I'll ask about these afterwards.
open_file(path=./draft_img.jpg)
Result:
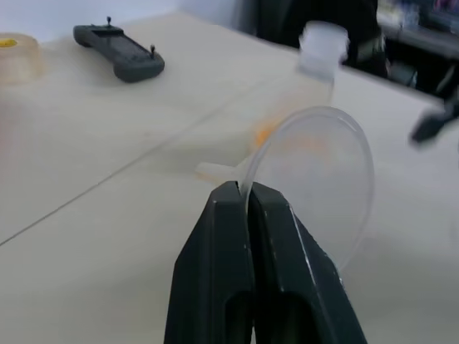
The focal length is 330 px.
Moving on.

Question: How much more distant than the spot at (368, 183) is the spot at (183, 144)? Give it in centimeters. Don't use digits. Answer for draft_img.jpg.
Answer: Twenty-seven centimetres

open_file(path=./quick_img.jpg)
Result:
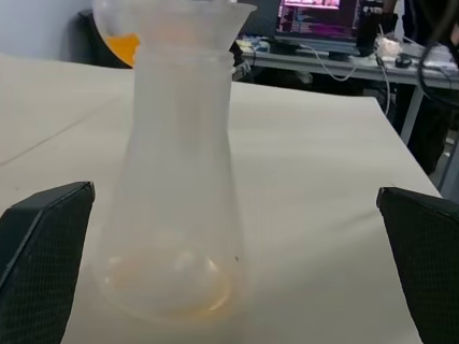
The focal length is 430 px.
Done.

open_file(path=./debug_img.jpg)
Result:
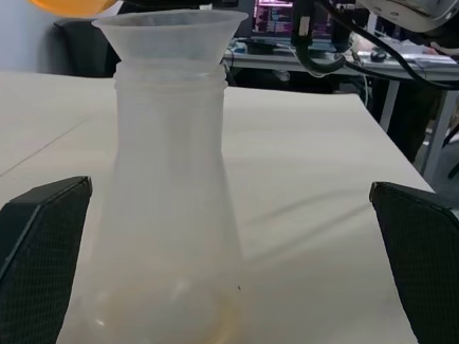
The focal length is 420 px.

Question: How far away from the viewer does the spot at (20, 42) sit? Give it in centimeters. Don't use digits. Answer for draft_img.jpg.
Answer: Fifty centimetres

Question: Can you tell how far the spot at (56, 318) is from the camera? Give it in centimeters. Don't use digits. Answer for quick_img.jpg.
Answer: Seven centimetres

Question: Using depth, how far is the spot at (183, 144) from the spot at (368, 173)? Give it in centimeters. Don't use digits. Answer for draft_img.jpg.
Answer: Thirty centimetres

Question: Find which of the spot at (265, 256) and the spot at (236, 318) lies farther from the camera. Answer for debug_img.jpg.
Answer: The spot at (265, 256)

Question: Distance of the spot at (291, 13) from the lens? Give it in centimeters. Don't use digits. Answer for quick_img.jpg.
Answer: One hundred twenty centimetres

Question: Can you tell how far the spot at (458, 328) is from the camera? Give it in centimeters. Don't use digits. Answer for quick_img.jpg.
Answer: Seven centimetres

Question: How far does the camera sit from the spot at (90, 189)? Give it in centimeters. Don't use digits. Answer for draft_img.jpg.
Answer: Thirty-four centimetres

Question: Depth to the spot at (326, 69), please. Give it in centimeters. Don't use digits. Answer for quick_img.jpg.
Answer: One hundred ten centimetres

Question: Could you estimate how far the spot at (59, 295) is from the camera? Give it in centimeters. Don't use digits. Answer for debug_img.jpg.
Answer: Eight centimetres

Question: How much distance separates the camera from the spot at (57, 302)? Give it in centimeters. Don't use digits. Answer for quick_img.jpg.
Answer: Seven centimetres

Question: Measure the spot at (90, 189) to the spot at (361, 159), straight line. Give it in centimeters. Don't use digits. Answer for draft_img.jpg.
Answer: Twenty-eight centimetres

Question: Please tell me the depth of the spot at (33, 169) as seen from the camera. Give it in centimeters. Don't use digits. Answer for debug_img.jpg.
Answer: Thirty-eight centimetres

